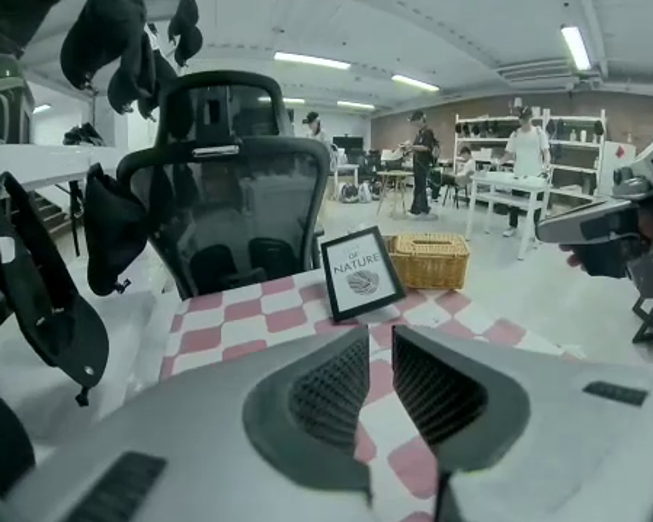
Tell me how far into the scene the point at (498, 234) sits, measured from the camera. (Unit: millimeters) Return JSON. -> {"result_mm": 2341}
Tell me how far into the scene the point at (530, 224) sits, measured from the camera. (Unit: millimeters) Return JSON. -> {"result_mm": 1558}
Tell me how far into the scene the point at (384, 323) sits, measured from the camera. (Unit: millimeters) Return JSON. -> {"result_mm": 430}
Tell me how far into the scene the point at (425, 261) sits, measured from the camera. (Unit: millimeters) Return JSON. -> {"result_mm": 471}
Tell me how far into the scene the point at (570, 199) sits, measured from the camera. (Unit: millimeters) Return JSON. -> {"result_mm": 2102}
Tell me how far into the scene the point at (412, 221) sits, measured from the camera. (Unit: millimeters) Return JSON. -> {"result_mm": 3075}
